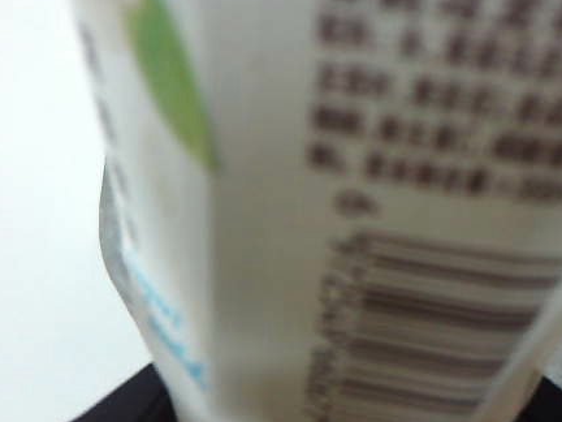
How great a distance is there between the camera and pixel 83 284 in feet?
1.907

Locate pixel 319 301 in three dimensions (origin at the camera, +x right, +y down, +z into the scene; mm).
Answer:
(3, 7, 44)

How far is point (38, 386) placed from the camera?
1.902ft

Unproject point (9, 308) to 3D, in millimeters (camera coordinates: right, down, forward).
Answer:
(-259, 93, 599)

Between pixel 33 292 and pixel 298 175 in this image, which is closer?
pixel 298 175

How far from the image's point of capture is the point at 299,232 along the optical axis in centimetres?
4.1

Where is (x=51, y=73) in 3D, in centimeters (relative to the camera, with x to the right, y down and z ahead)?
(-21.1, -12.7, 56.7)

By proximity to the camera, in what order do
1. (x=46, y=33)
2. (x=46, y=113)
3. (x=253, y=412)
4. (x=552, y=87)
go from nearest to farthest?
(x=552, y=87) < (x=253, y=412) < (x=46, y=33) < (x=46, y=113)

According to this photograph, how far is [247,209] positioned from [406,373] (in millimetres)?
19

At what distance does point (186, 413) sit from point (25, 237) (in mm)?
583

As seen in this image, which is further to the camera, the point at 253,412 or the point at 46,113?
the point at 46,113

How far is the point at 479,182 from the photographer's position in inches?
1.51

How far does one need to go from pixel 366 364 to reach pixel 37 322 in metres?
0.598

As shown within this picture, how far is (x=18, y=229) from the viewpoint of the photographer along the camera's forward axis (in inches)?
24.08

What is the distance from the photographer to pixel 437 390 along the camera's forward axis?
5.0cm

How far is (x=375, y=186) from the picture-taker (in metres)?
0.039

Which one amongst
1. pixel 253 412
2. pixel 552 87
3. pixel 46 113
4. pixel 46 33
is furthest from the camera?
pixel 46 113

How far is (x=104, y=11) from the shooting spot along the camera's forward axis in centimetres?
4.2

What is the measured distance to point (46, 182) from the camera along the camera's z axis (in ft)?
2.016

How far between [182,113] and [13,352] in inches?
24.28

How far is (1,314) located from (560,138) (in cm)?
63.9

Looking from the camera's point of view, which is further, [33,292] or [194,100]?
[33,292]

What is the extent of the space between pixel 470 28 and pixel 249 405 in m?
0.039
